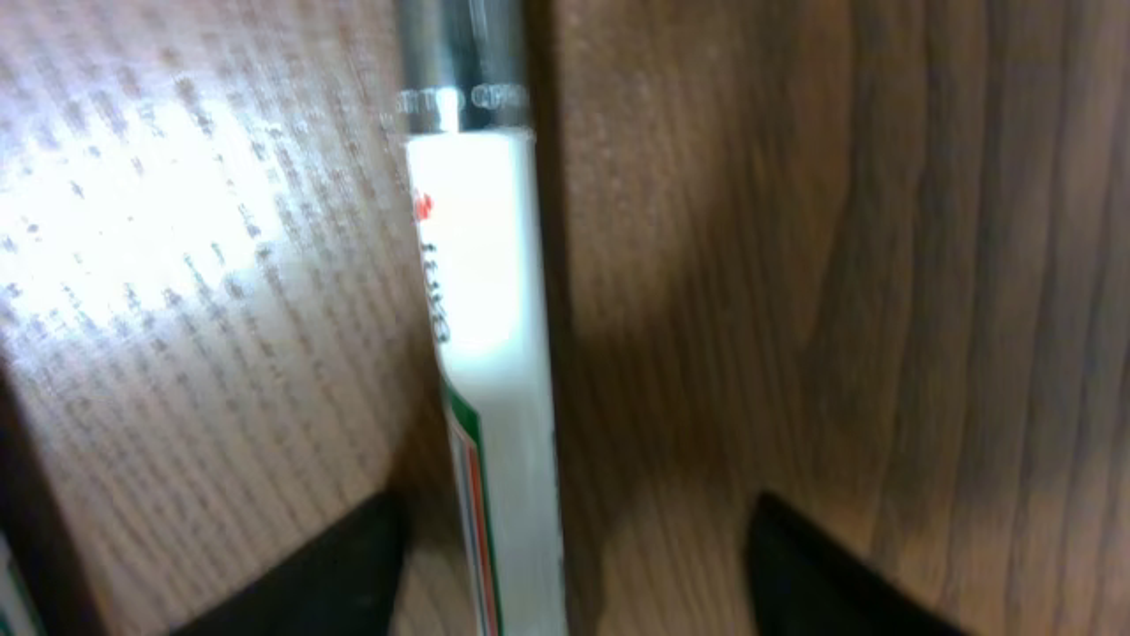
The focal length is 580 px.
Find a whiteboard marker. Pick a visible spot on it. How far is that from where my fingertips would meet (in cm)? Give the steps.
Where the fingertips would meet: pixel (564, 522), depth ≈ 9.5 cm
Whiteboard marker: pixel (465, 98), depth ≈ 6.4 cm
Ahead = object depth − fingertip depth = 6.4 − 9.5 = -3.1 cm
Right of the fingertips ≈ -1.1 cm
Down from the fingertips ≈ -5.8 cm
Straight-line distance = √(ahead² + right² + down²) = √((-3.1)² + (-1.1)² + (-5.8)²) = 6.7 cm
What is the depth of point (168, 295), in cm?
8.0
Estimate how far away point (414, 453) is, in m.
0.09
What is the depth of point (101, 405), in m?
0.08
